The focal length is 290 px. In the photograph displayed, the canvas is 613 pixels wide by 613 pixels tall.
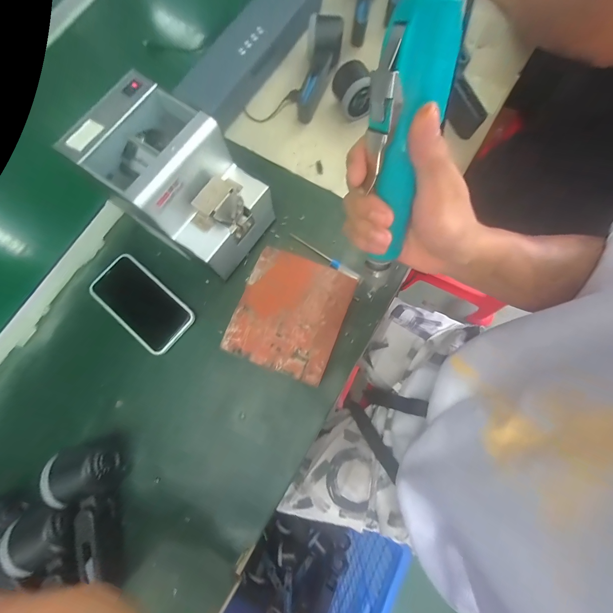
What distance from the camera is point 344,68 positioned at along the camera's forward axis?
0.42m

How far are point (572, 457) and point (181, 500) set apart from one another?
0.41 m

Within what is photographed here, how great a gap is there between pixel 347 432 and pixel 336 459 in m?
0.05

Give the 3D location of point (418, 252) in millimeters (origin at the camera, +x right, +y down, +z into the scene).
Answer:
(97, -47, 254)

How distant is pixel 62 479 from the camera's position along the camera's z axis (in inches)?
12.39

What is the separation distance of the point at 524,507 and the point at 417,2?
348mm

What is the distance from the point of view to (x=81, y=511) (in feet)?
1.04

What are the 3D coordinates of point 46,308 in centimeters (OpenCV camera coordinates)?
(-36.2, 0.2, 40.6)

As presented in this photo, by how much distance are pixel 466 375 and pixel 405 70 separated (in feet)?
1.07

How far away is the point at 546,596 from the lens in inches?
7.50

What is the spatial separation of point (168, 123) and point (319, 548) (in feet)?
3.57

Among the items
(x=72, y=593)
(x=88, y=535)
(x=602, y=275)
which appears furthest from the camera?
(x=88, y=535)

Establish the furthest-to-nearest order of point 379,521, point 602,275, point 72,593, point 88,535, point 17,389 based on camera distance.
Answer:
point 379,521 > point 17,389 > point 88,535 > point 602,275 > point 72,593

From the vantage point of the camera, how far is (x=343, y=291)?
14.37 inches

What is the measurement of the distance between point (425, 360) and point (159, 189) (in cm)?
47.6

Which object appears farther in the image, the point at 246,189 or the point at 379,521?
the point at 379,521

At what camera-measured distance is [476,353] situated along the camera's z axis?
14.08 inches

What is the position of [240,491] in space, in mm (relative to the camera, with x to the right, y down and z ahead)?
(-81, 230, 361)

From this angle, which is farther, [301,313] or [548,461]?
[301,313]

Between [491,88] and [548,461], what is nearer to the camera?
[548,461]

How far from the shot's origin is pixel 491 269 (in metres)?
0.27

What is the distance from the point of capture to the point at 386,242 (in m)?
0.22

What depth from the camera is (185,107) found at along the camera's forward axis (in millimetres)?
314
